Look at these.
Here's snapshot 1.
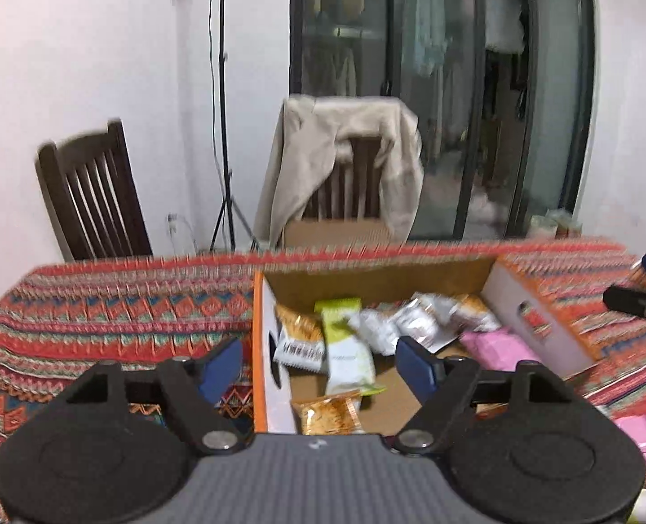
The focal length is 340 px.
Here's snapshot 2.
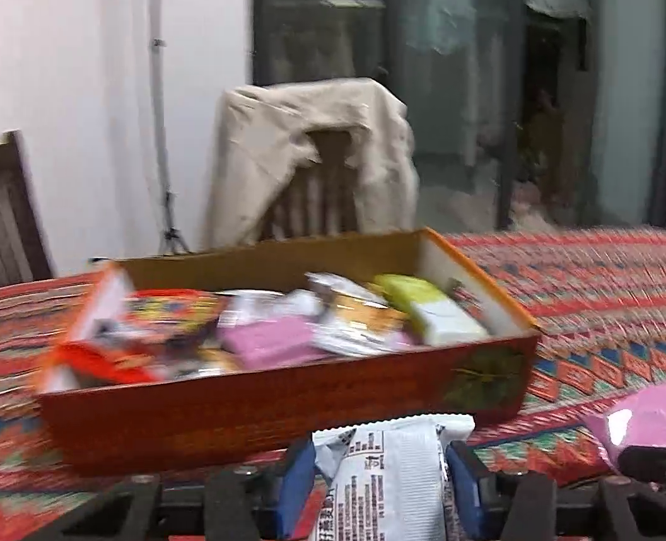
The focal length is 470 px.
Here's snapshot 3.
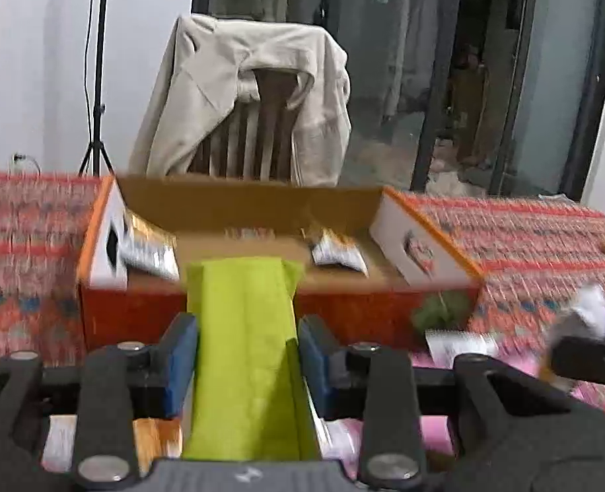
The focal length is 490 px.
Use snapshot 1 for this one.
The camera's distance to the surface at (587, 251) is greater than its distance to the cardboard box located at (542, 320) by 26.5 cm.
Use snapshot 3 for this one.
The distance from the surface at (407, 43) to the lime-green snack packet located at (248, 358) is 267.1 cm.
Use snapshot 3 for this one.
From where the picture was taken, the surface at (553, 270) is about 60.1 cm away.
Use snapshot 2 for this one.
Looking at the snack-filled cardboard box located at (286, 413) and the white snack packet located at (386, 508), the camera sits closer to the white snack packet.
